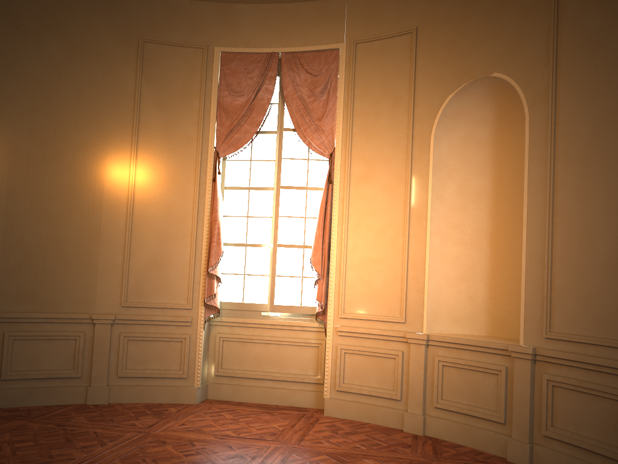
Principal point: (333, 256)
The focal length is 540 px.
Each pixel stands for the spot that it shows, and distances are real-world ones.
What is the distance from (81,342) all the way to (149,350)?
649mm

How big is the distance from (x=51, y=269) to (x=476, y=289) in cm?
410

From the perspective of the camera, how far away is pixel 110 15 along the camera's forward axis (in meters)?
5.52

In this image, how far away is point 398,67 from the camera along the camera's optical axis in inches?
205

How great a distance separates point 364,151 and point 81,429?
3.55m

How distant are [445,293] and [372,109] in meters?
1.94

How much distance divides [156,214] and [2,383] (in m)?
2.13

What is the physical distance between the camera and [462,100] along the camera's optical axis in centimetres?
491

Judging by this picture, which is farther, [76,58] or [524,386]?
[76,58]

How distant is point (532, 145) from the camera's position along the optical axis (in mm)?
4208

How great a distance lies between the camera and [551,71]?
4.09 metres

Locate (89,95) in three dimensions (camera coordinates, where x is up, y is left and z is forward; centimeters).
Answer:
(164, 247, 543)

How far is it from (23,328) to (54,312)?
11.5 inches

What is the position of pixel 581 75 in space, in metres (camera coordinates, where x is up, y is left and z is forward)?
(1.31, -1.80, 3.88)

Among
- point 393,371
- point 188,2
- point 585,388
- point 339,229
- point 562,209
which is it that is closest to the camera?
point 585,388

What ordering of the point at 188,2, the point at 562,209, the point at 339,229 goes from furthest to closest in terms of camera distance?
the point at 188,2, the point at 339,229, the point at 562,209

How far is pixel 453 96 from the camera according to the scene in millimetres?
4837

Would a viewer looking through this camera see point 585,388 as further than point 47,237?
No

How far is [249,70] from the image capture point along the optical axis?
570cm

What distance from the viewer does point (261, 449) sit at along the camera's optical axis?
411cm

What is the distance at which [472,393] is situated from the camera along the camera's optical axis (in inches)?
177

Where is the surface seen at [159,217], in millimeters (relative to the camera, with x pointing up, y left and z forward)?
(412, 1814, 5577)

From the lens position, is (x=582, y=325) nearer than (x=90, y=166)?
Yes
